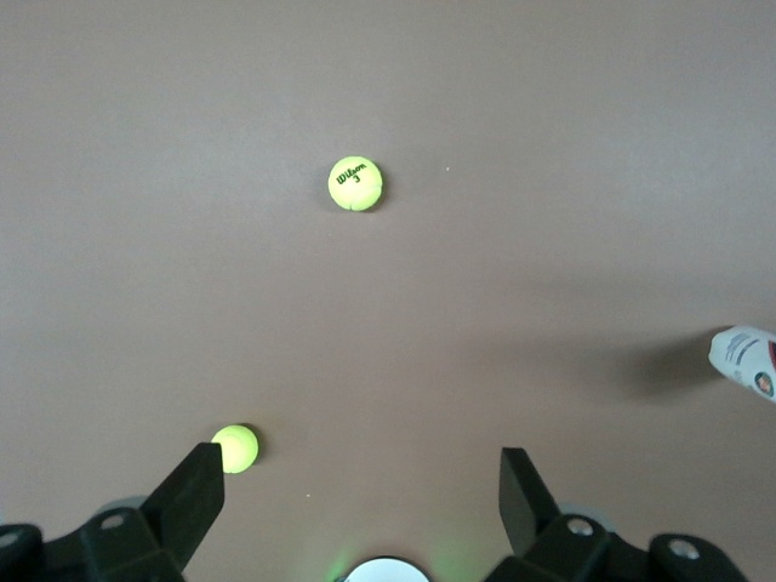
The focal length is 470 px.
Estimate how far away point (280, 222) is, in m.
0.657
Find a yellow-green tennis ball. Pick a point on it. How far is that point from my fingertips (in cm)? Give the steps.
Where the fingertips would meet: pixel (362, 473), depth ≈ 16.4 cm
Yellow-green tennis ball: pixel (354, 178), depth ≈ 58.0 cm
Forward = object depth - fingertip depth = 58.0 - 16.4 = 41.6 cm
Right of the fingertips ≈ -3.5 cm
Down from the fingertips ≈ -20.7 cm
Straight-line distance = √(forward² + right² + down²) = √(41.6² + (-3.5)² + (-20.7)²) = 46.6 cm
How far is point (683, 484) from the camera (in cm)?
68.6
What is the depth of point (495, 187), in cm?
62.9
